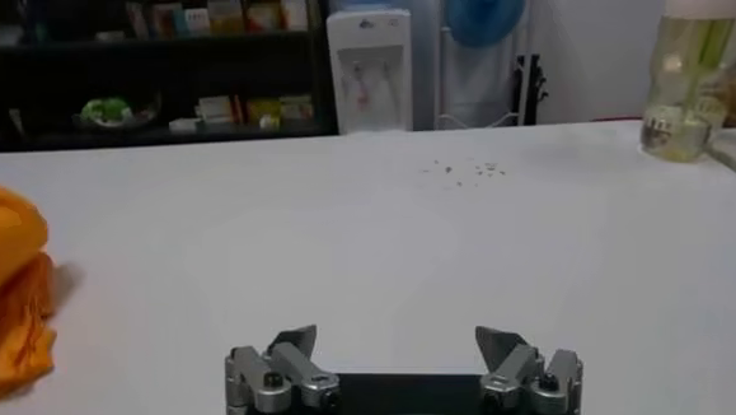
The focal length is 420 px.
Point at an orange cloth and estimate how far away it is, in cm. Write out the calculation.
Location: (9, 270)
Edge pixels: (10, 192), (10, 391)
Apparent size = 391 - 192 = 199 px
Physical size ≈ 15.0 cm
Depth = focal length · physical size / apparent size = 420 · 15.0 / 199 = 31.7 cm
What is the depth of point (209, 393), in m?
0.284
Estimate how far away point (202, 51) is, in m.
1.879
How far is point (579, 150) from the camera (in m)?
0.576
